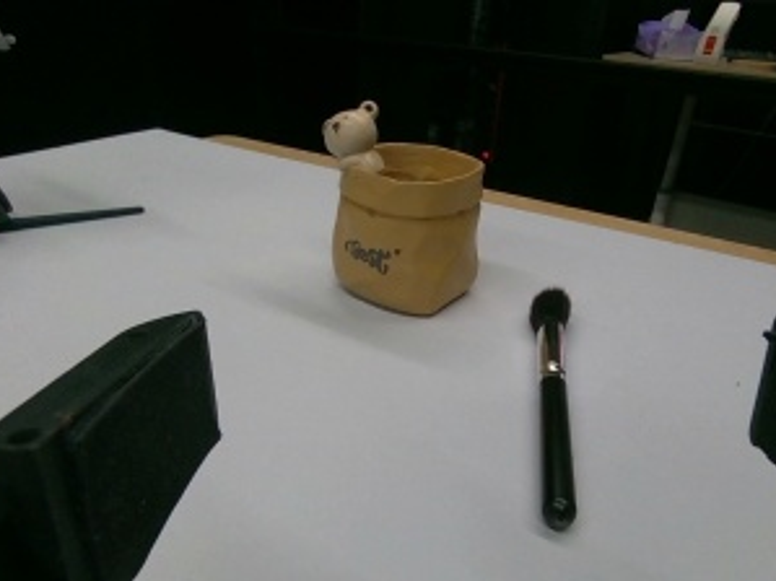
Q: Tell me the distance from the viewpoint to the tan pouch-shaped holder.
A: 28.0 cm from the camera.
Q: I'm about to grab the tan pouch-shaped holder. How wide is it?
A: About 7.7 cm across.
